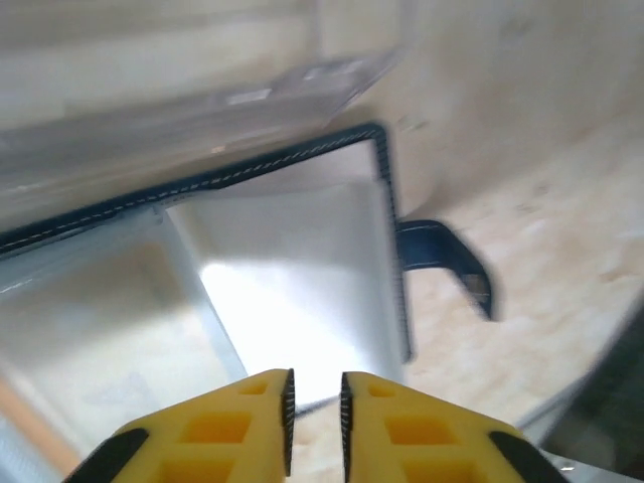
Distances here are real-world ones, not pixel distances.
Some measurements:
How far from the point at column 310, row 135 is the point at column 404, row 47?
Estimated: 0.042 metres.
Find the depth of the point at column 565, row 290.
Looks like 0.211 metres.
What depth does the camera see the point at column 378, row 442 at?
Somewhere near 0.061 metres.
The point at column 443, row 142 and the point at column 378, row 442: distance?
Somewhere around 0.115 metres.
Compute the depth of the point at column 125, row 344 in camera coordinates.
Maybe 0.124 metres.
